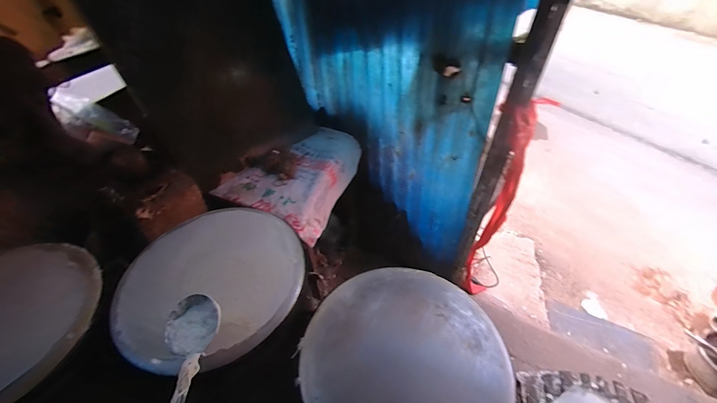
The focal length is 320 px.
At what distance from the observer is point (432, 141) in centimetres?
105.8

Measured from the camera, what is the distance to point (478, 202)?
118.1 centimetres

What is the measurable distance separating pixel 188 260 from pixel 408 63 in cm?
76.7

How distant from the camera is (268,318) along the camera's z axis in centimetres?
60.0

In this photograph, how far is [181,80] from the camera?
1099 mm

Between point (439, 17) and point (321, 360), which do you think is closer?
point (321, 360)

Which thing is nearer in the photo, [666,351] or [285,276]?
[285,276]

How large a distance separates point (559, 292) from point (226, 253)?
1936 mm

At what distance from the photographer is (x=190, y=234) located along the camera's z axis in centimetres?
74.0

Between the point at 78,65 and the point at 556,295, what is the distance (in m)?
2.33

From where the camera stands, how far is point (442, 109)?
0.96 meters

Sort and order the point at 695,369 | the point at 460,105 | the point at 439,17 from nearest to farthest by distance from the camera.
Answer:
the point at 439,17, the point at 460,105, the point at 695,369

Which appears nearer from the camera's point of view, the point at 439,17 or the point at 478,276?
the point at 439,17

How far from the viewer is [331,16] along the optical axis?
1.00m

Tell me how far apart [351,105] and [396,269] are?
2.291ft

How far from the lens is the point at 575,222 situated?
2.29 m

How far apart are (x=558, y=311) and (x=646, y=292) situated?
2.218 feet

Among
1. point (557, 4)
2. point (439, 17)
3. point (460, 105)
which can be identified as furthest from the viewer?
point (460, 105)

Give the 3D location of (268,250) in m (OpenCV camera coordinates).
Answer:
(-0.201, 0.110, 0.714)

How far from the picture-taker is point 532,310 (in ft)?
5.08

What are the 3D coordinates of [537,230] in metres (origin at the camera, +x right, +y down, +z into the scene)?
(1.233, 0.197, 2.203)

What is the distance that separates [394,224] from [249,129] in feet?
2.48

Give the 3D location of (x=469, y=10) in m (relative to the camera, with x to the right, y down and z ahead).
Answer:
(0.266, -0.457, 0.765)
